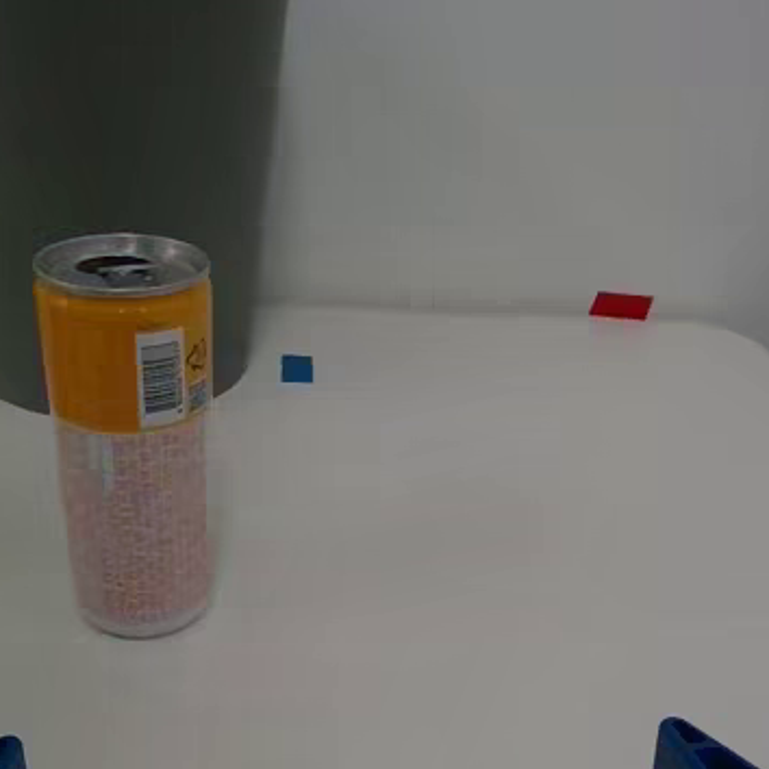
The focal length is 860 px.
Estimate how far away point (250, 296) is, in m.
0.477
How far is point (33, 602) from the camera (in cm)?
32.4
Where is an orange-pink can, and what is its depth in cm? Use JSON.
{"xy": [129, 435], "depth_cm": 26.2}
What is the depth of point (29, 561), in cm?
34.4
